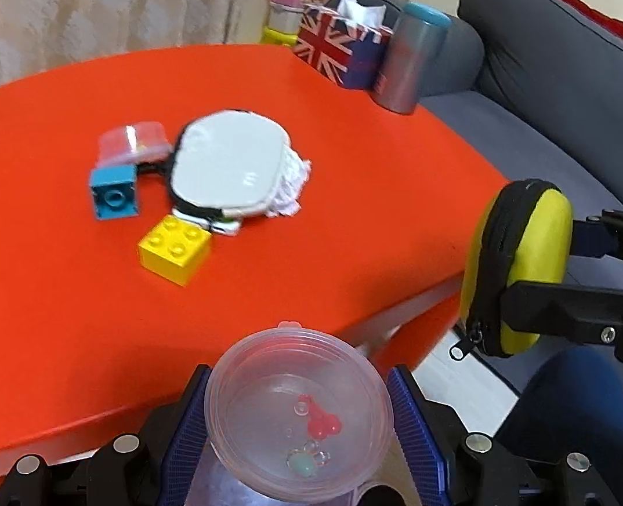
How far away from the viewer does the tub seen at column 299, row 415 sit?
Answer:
106 mm.
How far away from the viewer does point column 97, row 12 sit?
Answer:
798 mm.
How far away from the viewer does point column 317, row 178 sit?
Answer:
301 mm.
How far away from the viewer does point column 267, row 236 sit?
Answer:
241 mm.
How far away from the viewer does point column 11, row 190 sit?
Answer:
214 mm.
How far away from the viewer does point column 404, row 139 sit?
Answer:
405 mm.
